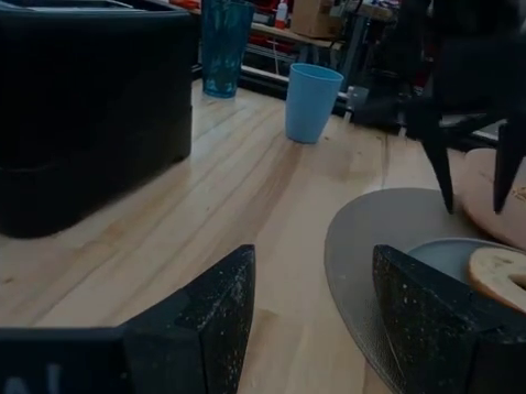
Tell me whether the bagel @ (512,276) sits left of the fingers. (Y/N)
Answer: N
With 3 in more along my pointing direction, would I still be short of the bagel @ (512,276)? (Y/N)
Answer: Y
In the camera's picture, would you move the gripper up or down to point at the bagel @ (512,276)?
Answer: down
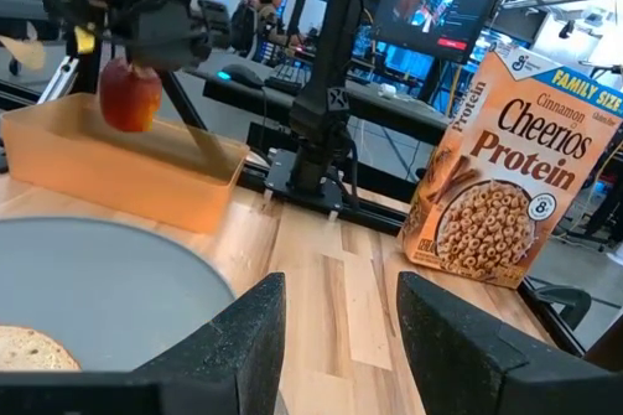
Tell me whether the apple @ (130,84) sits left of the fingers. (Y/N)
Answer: Y
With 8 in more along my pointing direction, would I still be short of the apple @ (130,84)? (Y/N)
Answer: Y
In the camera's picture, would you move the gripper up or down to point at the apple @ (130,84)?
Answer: up
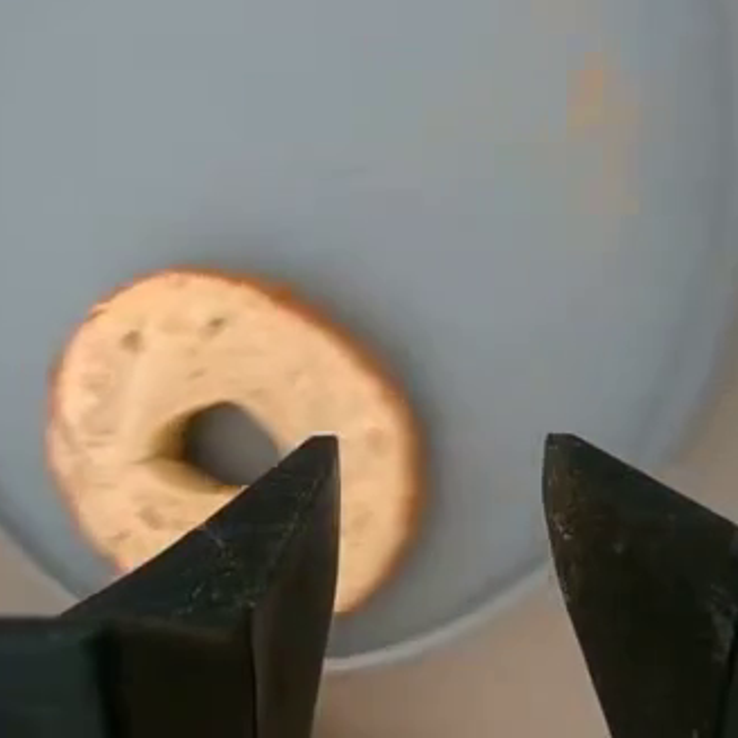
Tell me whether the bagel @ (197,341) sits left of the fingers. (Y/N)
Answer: Y
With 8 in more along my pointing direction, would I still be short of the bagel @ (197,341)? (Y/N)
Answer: N
